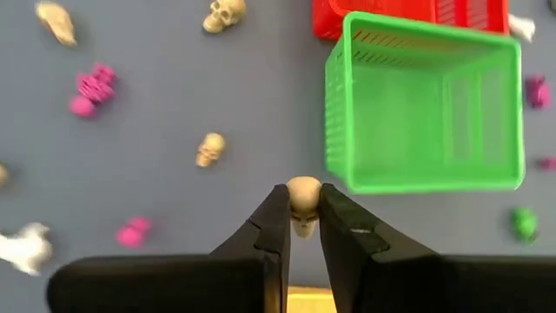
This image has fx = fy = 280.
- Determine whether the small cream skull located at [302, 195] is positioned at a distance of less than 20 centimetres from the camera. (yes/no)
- Yes.
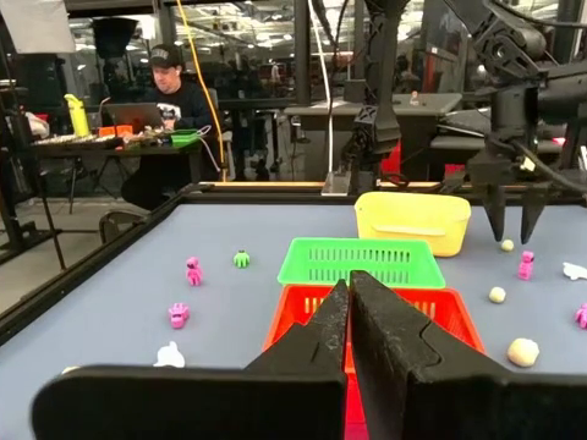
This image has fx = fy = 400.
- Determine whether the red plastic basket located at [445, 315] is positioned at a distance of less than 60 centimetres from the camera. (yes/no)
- Yes.
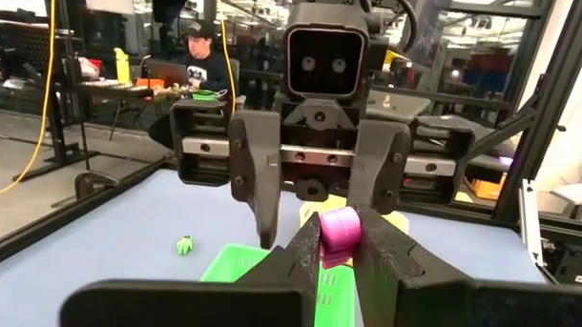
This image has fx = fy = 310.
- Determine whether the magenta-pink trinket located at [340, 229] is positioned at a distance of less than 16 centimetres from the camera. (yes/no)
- Yes.
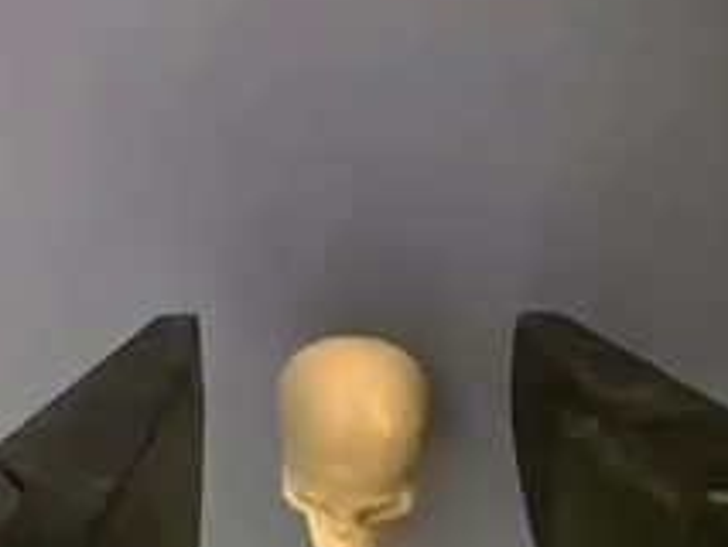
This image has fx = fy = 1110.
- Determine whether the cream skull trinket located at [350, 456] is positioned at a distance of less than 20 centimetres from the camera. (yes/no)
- Yes.
